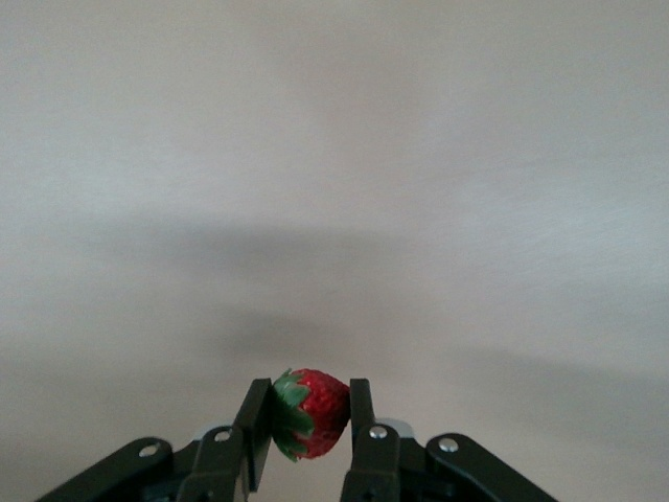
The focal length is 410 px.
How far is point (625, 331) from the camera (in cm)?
26.1
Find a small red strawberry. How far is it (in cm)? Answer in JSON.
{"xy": [312, 402], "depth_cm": 14.2}
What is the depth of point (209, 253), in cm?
30.6
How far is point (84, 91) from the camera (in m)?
0.319
